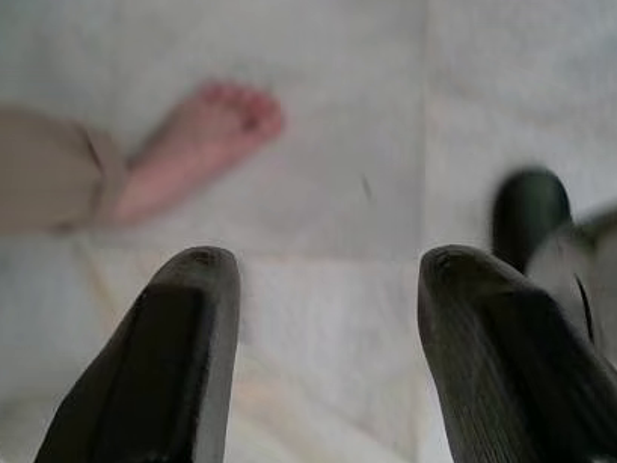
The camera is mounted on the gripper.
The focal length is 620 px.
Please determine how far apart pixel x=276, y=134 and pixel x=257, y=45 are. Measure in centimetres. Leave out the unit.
9.9
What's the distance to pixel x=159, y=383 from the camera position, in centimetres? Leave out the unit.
6.3
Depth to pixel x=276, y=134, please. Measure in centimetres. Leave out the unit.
65.6
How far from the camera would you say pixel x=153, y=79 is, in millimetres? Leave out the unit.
687
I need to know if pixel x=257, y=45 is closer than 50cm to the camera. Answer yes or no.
no
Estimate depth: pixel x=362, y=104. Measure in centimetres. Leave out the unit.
63.4
